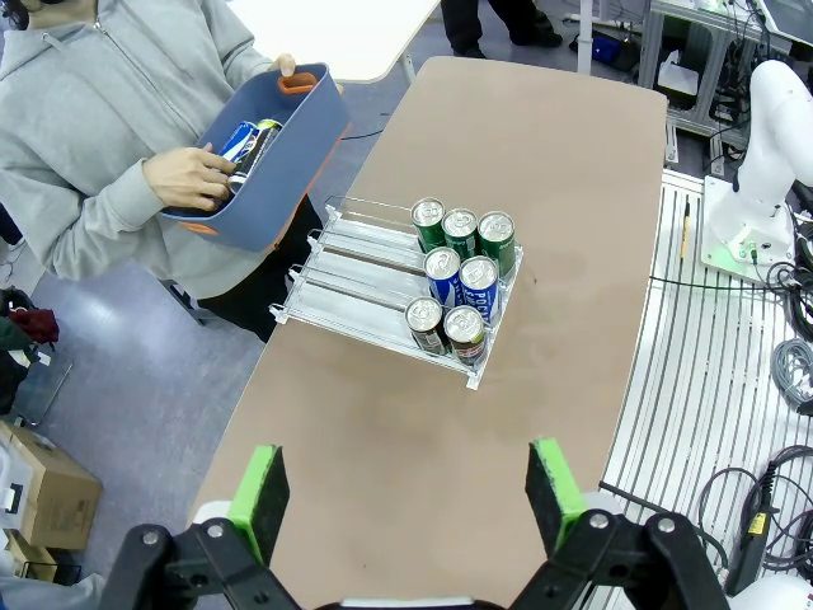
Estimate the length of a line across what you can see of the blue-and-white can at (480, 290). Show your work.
Actual span: about 4.7 cm
Endpoints: (464, 291), (498, 289)
Span in the image = sqrt((498 - 464)^2 + (291 - 289)^2) = 34 px
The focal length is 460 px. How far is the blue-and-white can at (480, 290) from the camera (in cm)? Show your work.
Depth = focal length * actual span / span in the image = 460 * 4.7 / 34 = 63.6 cm
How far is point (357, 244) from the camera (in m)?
0.832
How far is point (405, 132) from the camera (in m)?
0.940
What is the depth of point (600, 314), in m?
0.689
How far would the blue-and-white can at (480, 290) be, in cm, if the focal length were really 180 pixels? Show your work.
Depth = focal length * actual span / span in the image = 180 * 4.7 / 34 = 24.9 cm
